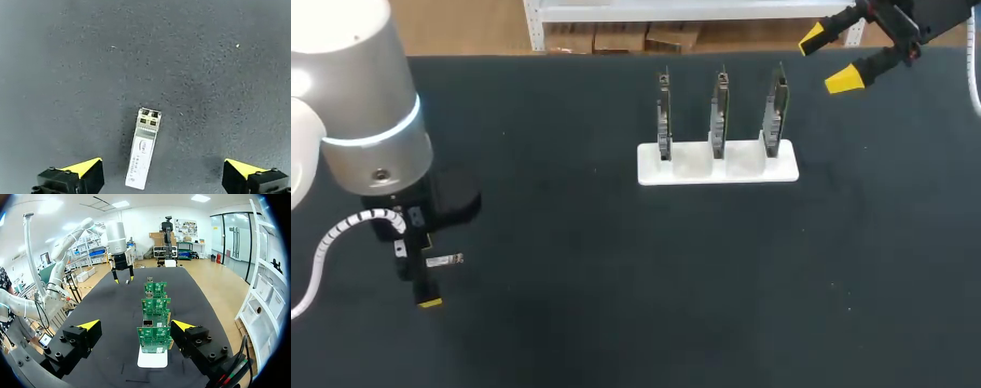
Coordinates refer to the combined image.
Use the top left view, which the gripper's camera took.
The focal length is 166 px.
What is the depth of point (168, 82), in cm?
11.0
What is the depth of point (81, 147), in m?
0.113
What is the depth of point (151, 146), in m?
0.103
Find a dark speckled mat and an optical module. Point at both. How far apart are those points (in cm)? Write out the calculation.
Dark speckled mat: pixel (155, 26), depth ~ 10.8 cm
Optical module: pixel (142, 161), depth ~ 10.4 cm
Gap in the image plane ~ 9.2 cm
Depth gap = 10.8 - 10.4 = 0.4 cm
Distance = sqrt(gap in the image plane**2 + depth gap**2) = sqrt(9.2**2 + 0.4**2) = 9.2 cm
